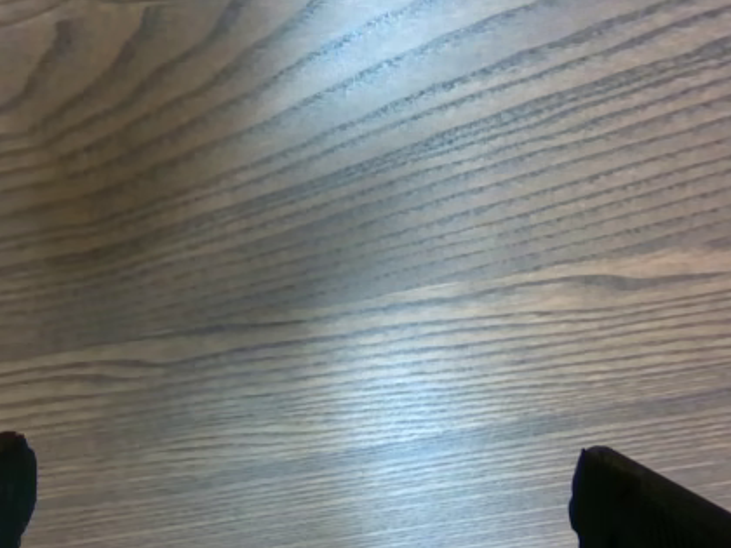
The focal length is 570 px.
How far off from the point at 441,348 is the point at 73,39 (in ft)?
0.604

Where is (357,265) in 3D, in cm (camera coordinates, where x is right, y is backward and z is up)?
(-0.4, -22.7, 0.4)

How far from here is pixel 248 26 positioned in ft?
0.623

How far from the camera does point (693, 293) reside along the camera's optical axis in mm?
255

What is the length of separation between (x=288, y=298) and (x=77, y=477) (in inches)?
5.07

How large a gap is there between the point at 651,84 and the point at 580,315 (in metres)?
0.095

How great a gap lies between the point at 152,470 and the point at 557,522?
0.199 meters

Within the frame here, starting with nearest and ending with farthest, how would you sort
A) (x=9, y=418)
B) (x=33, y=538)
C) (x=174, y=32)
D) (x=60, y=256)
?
(x=174, y=32), (x=60, y=256), (x=9, y=418), (x=33, y=538)

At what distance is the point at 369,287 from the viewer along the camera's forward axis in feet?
0.758

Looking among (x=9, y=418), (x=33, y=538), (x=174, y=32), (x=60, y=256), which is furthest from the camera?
(x=33, y=538)

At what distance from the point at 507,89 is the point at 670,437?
185 millimetres

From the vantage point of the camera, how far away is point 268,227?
0.708ft

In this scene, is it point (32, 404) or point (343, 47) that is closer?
point (343, 47)

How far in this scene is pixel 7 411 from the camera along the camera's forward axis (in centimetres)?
22.7

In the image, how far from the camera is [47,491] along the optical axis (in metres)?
0.243

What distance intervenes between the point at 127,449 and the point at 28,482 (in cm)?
16.5

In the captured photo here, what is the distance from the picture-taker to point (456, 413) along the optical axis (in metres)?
0.259

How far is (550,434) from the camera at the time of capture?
10.66 inches

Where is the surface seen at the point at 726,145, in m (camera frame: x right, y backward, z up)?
(0.139, -0.232, 0.050)

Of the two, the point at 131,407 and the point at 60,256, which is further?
the point at 131,407

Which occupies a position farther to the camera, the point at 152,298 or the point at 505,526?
the point at 505,526

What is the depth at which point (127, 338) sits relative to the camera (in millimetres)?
223

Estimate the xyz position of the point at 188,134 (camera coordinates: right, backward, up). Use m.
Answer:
(-0.064, -0.199, 0.051)
